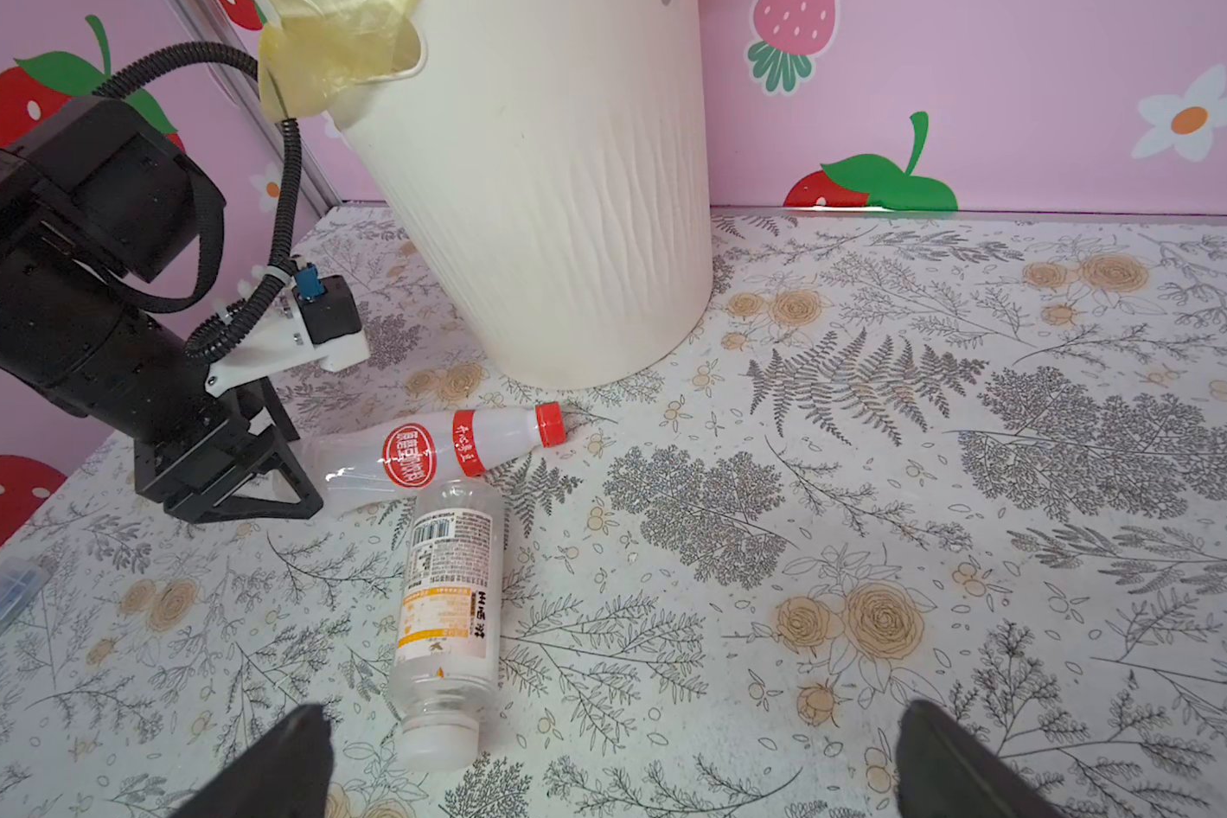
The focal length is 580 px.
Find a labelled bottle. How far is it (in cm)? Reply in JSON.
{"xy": [443, 685], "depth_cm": 29.2}
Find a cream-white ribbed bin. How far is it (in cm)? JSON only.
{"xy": [529, 151], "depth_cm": 31.5}
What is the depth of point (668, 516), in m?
0.381
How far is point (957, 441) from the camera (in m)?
0.364
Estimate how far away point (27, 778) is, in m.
0.381
